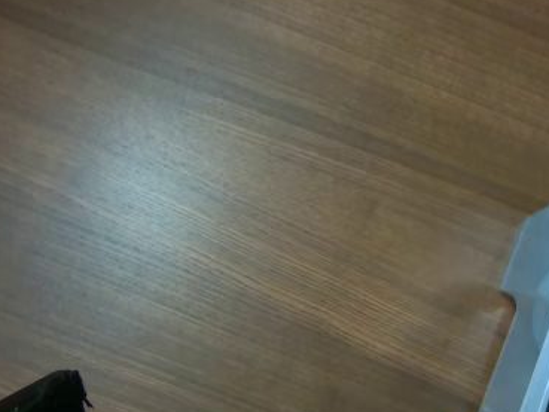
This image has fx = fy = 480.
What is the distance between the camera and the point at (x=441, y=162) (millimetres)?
355 mm.
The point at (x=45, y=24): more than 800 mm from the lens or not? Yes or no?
No.
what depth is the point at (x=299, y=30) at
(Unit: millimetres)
376 mm.
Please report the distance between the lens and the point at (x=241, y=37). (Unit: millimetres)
377 mm.
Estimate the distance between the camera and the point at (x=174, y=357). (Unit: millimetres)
334 mm.
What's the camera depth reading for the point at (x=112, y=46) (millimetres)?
377 mm.
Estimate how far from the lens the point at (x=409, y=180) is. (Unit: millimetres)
353 mm.
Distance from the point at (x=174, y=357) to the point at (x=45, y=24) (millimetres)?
264 mm.
